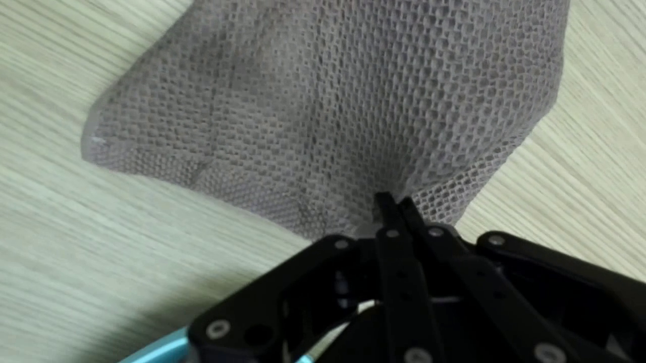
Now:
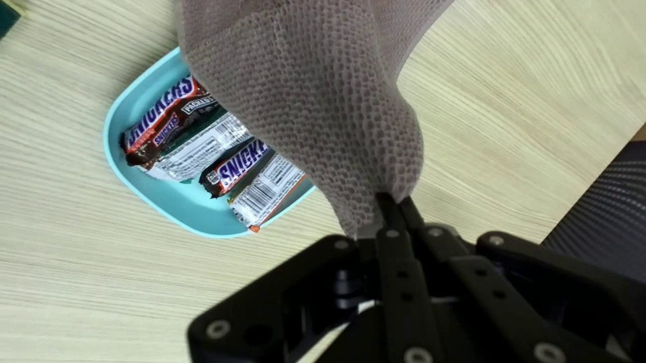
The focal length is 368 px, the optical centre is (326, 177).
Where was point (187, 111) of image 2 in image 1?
out of view
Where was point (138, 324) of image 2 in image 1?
out of view
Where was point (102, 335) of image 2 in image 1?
out of view
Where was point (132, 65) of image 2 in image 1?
[83, 355]
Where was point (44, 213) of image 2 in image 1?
out of view
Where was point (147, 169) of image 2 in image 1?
out of view
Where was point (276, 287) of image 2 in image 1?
on the gripper
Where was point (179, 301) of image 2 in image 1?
out of view
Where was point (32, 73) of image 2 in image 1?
out of view
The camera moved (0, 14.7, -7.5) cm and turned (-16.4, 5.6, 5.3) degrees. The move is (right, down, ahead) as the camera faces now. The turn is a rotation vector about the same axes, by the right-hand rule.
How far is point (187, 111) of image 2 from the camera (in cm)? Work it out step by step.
Match in image 1: out of view, so can't triangulate
Depth by eye ≈ 31.4 cm
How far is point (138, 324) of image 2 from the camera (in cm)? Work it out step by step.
Match in image 1: out of view, so can't triangulate
Depth by eye ≈ 43.7 cm
